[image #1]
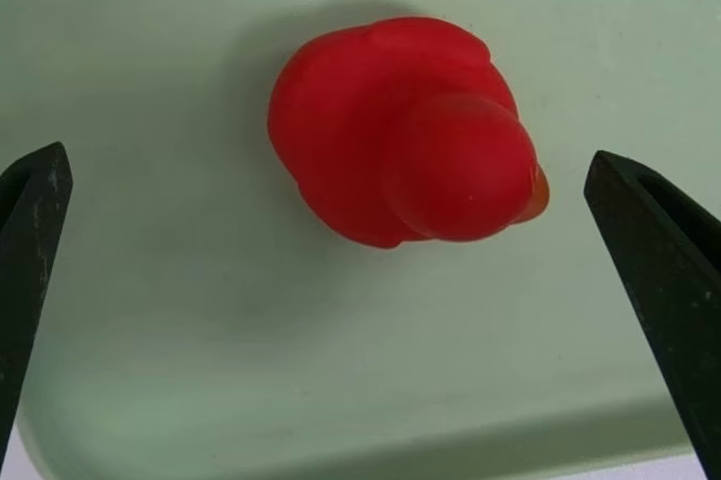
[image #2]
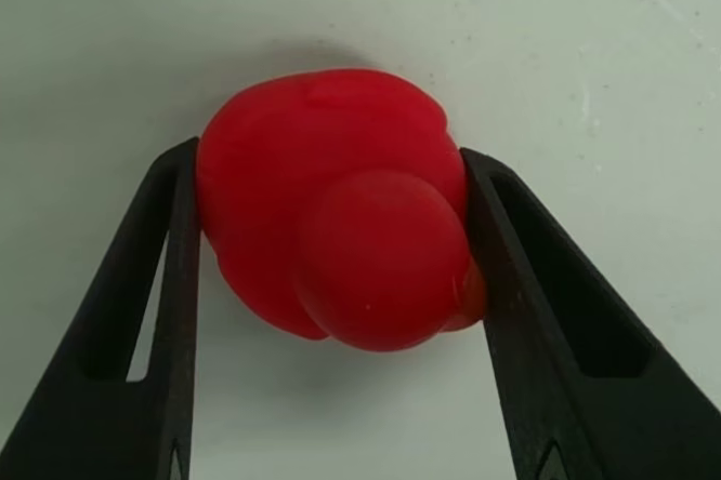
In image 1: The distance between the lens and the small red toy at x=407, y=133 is 11.9 cm.
